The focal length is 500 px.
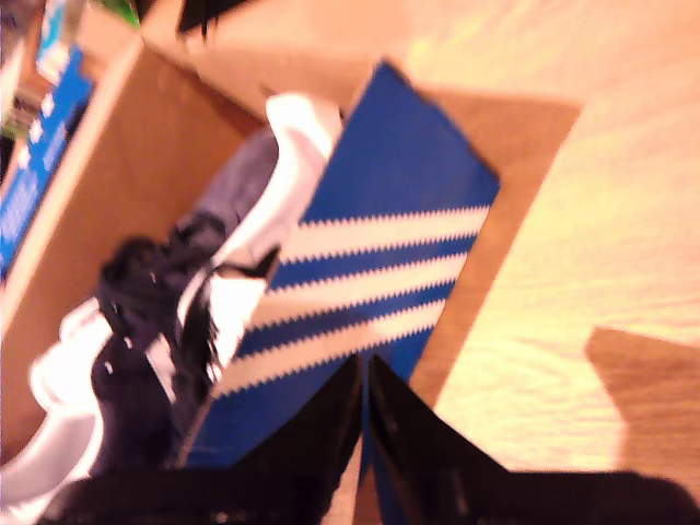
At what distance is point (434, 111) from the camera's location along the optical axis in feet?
0.643

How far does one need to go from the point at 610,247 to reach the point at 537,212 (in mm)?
37

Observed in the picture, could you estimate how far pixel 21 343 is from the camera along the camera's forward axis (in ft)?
0.947

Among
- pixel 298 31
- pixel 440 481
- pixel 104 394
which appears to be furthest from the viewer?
pixel 298 31

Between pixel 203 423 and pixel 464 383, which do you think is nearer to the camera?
pixel 203 423

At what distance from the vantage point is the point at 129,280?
252 mm

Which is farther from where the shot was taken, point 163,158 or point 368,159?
point 163,158

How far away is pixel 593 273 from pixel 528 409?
0.211 feet

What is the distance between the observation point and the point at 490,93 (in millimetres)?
272

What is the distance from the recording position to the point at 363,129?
0.561 feet

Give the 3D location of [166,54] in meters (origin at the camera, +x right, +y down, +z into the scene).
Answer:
(-0.111, -0.123, 0.294)

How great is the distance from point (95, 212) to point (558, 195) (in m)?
0.255

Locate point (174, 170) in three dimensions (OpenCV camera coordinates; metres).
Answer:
(-0.117, -0.059, 0.321)

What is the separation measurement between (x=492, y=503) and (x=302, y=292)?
131 millimetres

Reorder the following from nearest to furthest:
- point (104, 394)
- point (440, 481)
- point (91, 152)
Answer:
point (440, 481), point (104, 394), point (91, 152)

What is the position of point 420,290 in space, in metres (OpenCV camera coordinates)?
(0.030, 0.013, 0.230)

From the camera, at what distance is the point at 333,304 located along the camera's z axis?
19.2cm

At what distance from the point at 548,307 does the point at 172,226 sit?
23.7cm

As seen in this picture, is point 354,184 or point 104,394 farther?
point 104,394

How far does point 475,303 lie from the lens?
0.242m

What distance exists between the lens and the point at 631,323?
0.200m

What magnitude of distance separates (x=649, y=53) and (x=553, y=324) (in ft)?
0.431

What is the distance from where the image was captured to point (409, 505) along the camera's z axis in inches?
3.09
